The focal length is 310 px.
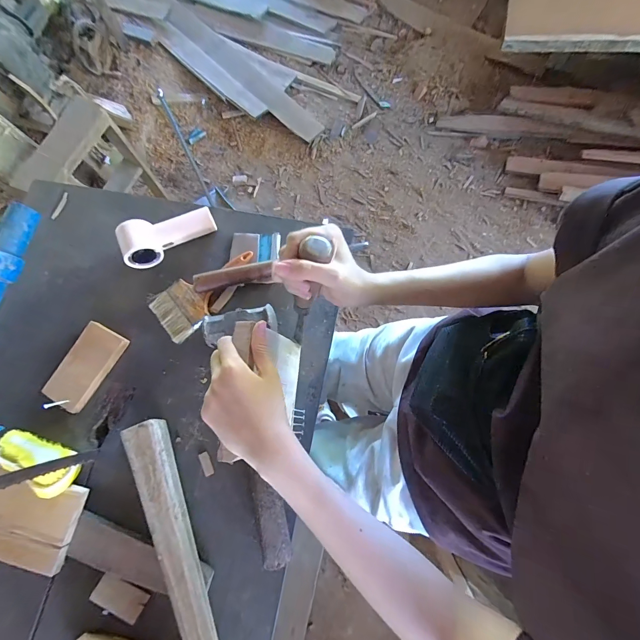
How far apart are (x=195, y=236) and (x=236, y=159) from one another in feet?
4.070

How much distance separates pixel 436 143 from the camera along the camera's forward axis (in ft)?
4.985

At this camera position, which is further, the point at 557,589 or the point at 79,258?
the point at 79,258

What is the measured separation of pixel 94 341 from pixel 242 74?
173.7cm

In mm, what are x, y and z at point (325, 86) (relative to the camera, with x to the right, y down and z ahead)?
(30, -1215, 1640)

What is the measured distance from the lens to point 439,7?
5.419 feet

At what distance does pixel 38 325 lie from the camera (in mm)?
550

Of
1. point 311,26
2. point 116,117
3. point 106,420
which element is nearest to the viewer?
point 106,420

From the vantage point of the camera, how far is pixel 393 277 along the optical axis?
36.9 centimetres

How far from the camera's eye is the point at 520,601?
25.2 centimetres

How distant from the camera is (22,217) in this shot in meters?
0.324

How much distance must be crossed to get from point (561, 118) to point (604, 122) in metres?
0.159

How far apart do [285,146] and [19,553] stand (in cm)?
167.0

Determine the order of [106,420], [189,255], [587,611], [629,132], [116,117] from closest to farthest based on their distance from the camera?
[587,611] → [106,420] → [189,255] → [629,132] → [116,117]

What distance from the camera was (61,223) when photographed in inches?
23.26

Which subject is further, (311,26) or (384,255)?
(311,26)

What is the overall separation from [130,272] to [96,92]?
1.719 metres

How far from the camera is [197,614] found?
389 millimetres

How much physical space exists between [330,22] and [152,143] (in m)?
1.190

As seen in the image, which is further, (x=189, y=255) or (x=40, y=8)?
(x=40, y=8)

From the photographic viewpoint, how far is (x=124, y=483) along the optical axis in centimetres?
47.4

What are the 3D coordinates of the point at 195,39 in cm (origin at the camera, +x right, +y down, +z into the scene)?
(-67.2, -150.9, 169.5)

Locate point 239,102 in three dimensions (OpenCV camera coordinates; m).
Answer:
(-0.403, -1.095, 1.583)
